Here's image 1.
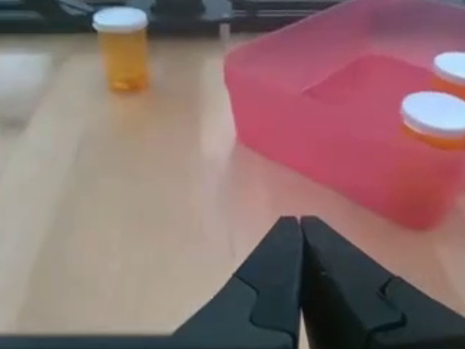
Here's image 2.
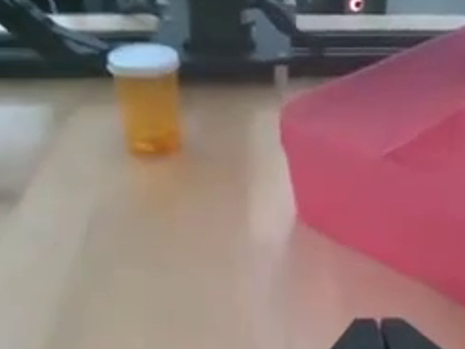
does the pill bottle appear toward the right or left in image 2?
left
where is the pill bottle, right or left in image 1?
left
